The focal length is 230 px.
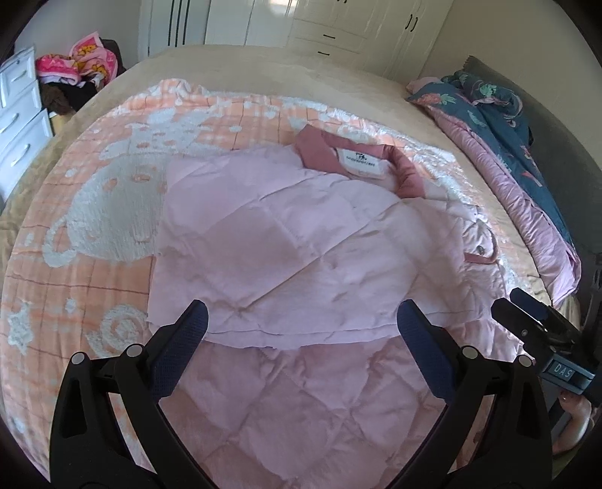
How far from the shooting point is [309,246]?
0.608 feet

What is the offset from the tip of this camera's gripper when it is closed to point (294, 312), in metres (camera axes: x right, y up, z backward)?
(-0.004, -0.017, -0.029)

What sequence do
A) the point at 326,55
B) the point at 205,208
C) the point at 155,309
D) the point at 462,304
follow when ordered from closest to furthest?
the point at 155,309 < the point at 205,208 < the point at 462,304 < the point at 326,55

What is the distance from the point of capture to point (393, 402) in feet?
0.536

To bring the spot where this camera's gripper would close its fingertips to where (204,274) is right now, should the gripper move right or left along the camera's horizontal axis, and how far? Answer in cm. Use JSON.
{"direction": "left", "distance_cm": 7.2}

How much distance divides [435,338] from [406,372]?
15.8cm

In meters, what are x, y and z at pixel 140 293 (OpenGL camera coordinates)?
(-0.160, -0.054, -0.187)

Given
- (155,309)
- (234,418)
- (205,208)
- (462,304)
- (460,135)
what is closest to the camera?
(234,418)

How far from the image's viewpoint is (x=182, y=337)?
0.256 ft

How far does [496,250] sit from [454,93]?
112.1 centimetres

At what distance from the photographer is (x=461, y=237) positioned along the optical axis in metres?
0.264

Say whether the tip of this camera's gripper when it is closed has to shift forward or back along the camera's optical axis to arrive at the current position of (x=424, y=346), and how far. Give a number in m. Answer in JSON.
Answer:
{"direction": "back", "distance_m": 0.054}

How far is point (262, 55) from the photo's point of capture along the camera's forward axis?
2.808ft

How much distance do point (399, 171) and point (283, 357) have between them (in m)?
0.358

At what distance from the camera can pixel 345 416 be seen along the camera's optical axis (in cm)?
14.9

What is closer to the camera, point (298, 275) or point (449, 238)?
point (298, 275)

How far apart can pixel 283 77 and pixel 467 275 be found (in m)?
0.789

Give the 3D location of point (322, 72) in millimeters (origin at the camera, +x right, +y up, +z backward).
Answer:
(98, 757, -850)

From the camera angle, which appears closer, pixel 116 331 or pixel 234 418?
pixel 234 418

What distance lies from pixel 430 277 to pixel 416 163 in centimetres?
38.2

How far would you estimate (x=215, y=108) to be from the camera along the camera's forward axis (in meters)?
0.399

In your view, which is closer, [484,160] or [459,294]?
[459,294]

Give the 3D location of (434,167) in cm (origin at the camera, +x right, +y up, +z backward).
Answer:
(35.2, 19.1, -51.7)

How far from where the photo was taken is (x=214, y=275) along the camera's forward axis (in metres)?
0.162

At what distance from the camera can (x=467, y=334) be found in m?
0.228

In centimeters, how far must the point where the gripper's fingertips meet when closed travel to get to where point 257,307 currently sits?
4.2

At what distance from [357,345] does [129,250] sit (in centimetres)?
25.8
